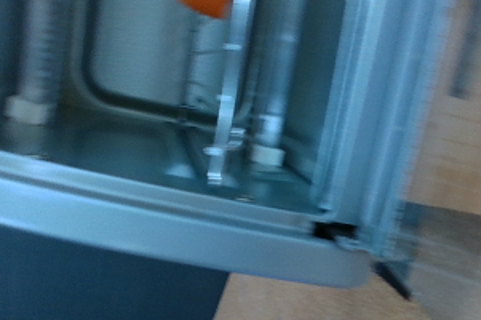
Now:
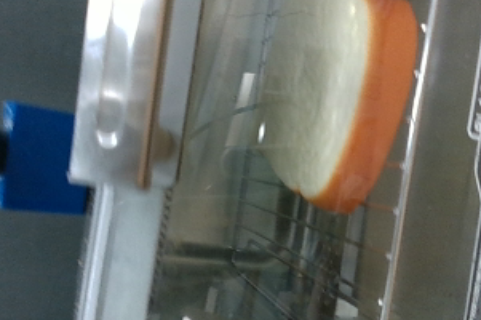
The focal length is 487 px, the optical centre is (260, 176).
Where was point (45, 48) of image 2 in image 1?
out of view
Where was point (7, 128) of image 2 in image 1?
out of view
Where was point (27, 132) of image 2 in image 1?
out of view
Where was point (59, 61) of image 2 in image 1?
out of view
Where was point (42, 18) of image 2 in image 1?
out of view
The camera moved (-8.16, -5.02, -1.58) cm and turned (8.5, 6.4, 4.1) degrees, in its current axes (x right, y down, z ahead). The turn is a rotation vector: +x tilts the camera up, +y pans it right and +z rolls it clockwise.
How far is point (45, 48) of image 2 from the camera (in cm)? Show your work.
Same point in image 1: out of view, so can't triangulate
Depth by eye ≈ 47.5 cm
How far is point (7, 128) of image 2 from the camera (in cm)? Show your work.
Same point in image 1: out of view, so can't triangulate
Depth by eye ≈ 23.6 cm
